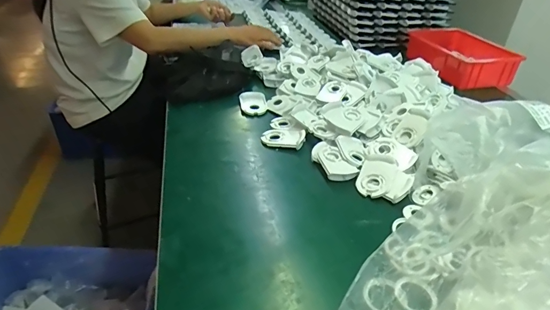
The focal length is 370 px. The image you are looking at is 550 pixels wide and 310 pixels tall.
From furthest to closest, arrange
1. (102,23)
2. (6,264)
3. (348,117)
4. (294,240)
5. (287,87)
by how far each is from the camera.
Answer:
(6,264)
(102,23)
(287,87)
(348,117)
(294,240)

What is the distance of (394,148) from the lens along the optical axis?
26.56 inches

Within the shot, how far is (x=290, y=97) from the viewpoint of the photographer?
0.871m

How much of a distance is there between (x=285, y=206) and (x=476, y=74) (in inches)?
30.21

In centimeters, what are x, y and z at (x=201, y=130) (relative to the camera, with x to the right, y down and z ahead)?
(-14.6, -4.9, 75.0)

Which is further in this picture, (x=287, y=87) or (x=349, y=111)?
(x=287, y=87)

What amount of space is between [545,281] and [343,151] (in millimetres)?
373

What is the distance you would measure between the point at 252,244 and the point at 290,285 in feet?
0.257

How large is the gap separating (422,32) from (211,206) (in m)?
1.069

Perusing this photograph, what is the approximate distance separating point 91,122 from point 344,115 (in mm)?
866

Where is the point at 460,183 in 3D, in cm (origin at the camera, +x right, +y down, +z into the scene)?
(22.1, 3.4, 43.6)

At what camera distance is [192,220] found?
52.6 cm

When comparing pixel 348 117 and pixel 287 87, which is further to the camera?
pixel 287 87

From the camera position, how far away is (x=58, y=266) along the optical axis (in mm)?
1224

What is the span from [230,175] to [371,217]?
0.235m

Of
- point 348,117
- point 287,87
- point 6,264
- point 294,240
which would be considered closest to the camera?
point 294,240

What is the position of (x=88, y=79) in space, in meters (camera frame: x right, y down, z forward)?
(-0.559, -0.226, 1.130)

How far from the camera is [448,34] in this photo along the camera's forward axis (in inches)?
50.37

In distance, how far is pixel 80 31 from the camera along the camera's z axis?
1.072 meters

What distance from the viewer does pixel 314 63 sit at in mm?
995

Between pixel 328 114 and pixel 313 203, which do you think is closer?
pixel 313 203

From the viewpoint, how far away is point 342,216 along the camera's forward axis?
0.570 m

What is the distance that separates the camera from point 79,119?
4.006 feet
